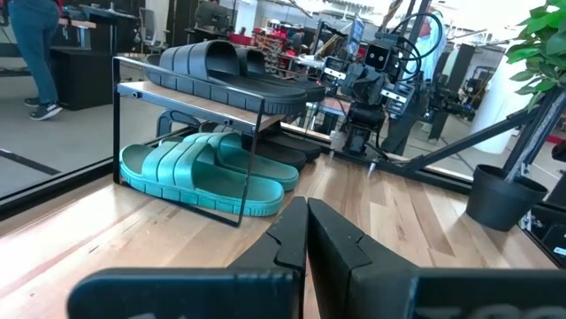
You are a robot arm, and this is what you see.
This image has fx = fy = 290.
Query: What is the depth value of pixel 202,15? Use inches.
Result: Close to 162.7 inches.
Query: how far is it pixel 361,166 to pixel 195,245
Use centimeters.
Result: It's about 47.6 centimeters.
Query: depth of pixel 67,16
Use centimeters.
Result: Close to 310.9 centimeters.
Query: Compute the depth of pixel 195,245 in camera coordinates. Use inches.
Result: It's about 13.3 inches away.
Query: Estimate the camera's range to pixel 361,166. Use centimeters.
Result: I'd say 70.2 centimeters.
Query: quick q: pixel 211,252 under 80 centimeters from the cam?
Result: yes
